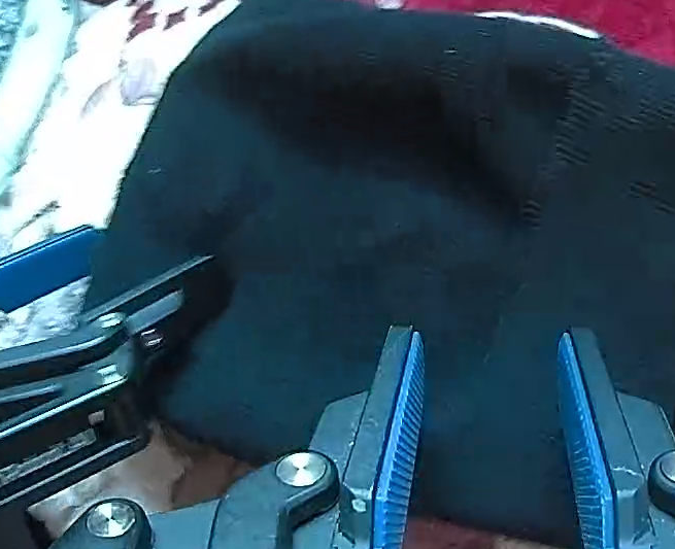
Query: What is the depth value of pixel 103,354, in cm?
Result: 15.4 centimeters
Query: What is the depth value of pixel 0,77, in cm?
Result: 41.6 centimeters
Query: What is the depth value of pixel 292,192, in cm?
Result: 19.5 centimeters
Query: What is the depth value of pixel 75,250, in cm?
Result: 23.4 centimeters
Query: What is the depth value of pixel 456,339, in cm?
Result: 15.8 centimeters
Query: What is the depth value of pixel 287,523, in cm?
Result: 7.8 centimeters
